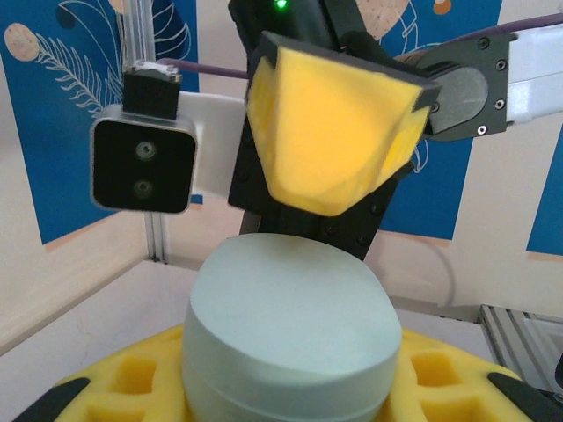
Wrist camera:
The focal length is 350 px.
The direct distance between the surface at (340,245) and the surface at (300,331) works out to 0.100 meters.
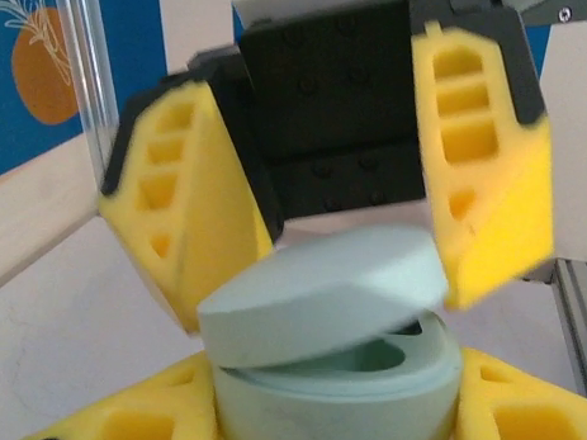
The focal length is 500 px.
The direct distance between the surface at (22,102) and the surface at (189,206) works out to 0.685 meters.
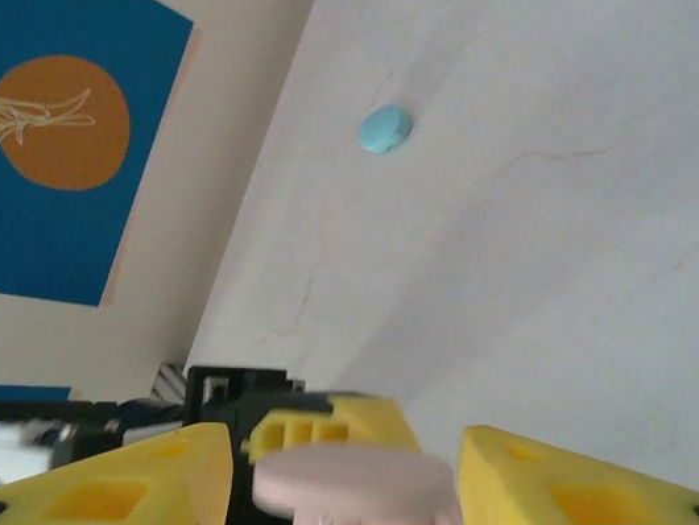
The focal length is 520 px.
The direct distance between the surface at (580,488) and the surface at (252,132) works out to 0.784 meters.
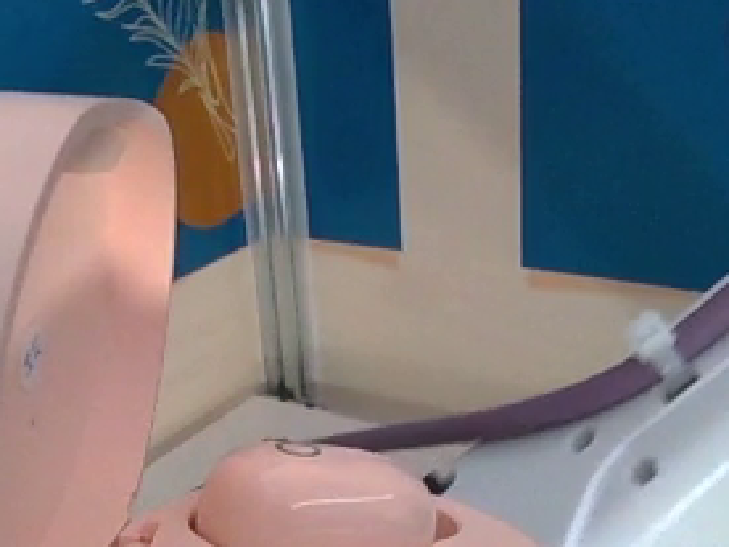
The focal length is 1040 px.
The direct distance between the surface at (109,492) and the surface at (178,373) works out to 0.800 meters.
